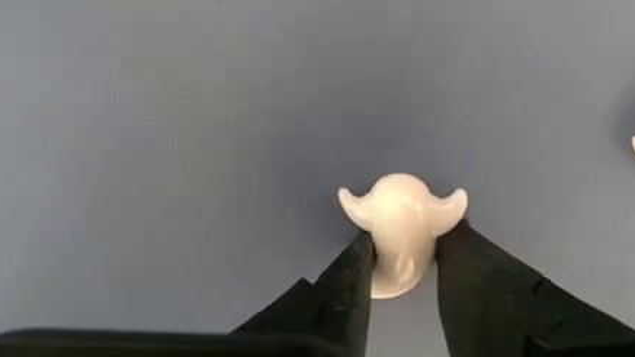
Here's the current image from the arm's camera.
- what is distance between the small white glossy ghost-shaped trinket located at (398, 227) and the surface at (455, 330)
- Approximately 2.5cm.
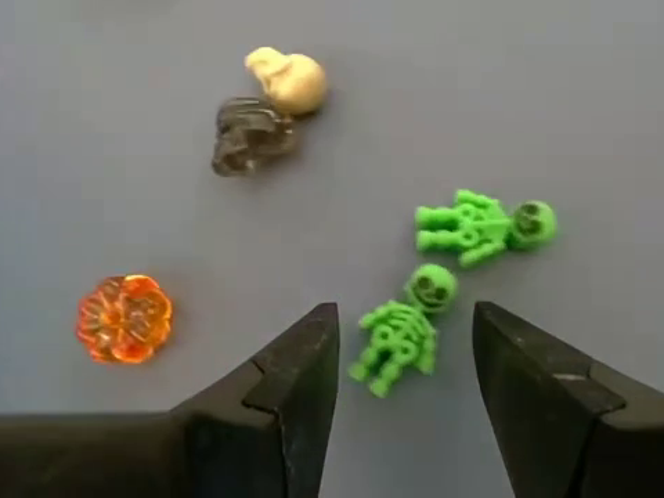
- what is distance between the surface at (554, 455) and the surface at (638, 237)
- Approximately 7.0cm.
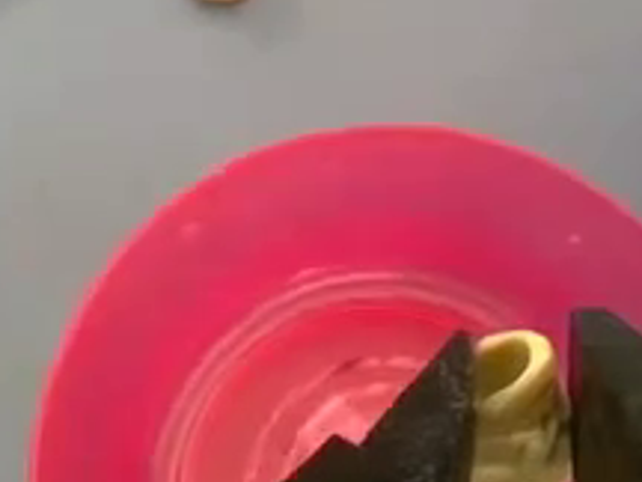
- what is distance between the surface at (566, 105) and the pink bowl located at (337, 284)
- Approximately 8.0cm.
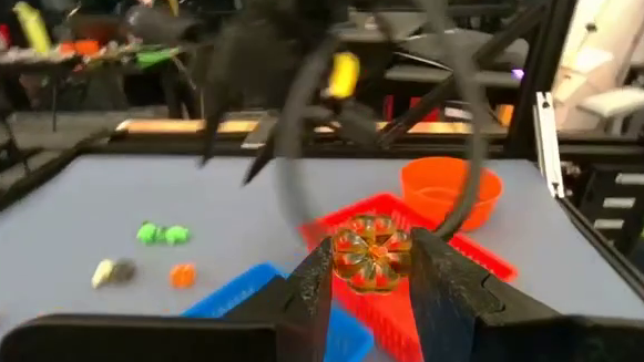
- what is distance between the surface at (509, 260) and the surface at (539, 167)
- Approximately 24.8cm.
